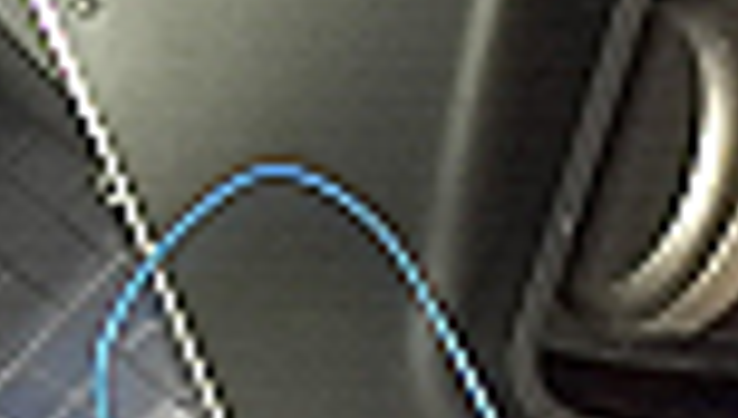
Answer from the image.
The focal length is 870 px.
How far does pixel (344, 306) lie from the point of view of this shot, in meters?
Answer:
0.336 meters.
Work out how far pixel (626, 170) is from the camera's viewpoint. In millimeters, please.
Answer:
313 millimeters from the camera.
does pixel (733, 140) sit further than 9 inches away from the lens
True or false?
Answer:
true
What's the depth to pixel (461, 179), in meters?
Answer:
0.342 meters or so.
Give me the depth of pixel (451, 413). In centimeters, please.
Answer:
Close to 35.6 centimeters.
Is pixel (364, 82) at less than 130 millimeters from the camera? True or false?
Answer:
false
